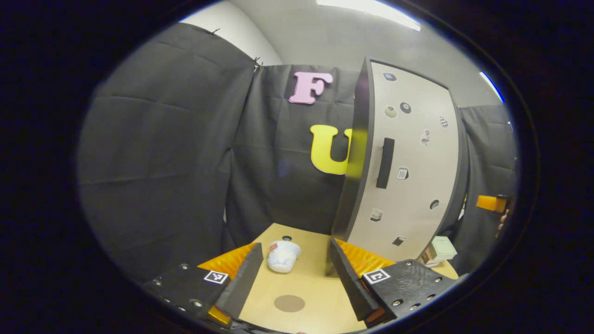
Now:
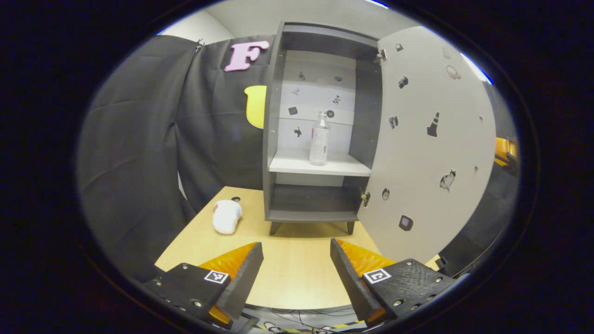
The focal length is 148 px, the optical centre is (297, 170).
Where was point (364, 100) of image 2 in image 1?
hidden
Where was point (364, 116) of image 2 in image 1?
hidden
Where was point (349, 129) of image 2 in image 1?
hidden
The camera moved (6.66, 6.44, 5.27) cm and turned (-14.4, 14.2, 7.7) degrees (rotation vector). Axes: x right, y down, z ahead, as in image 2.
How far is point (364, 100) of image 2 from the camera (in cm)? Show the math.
Same point in image 1: hidden, so can't triangulate
Estimated depth ≈ 51.9 cm
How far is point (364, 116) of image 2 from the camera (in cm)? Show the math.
Same point in image 1: hidden, so can't triangulate
Estimated depth ≈ 54.2 cm
